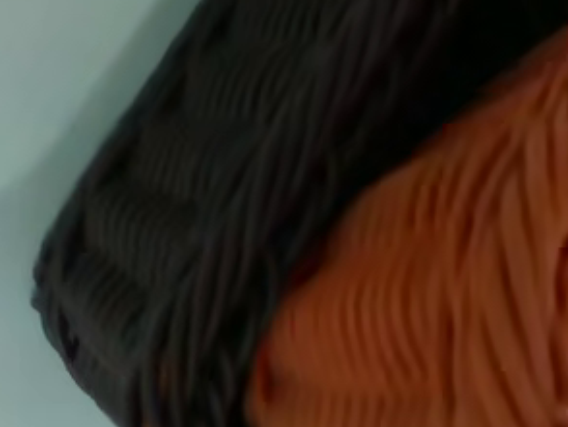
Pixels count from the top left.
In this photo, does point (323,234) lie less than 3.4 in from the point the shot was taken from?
no
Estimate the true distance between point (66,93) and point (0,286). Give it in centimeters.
approx. 4.7 cm
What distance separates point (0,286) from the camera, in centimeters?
approx. 27.6 cm
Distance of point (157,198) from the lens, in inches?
approx. 9.6 in
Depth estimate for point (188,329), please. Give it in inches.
approx. 7.7 in
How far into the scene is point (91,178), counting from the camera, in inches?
approx. 10.6 in
